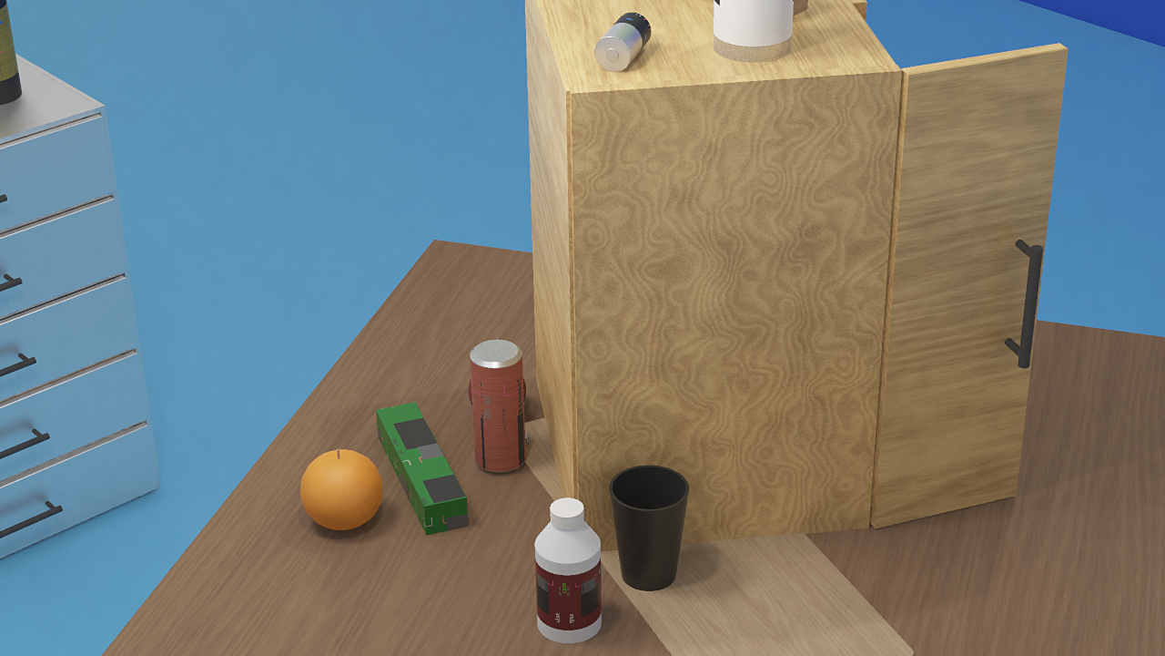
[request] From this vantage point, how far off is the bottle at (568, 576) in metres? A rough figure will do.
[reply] About 1.8 metres from the camera.
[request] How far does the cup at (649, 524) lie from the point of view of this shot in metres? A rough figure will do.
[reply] 1.8 metres.
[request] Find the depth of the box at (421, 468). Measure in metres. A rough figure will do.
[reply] It's about 2.0 metres away.
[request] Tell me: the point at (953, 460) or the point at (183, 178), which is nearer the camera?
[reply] The point at (953, 460).
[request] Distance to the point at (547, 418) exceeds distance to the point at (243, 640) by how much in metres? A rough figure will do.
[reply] I'd say 0.3 metres.
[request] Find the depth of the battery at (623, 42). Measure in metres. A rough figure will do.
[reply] 1.7 metres, roughly.
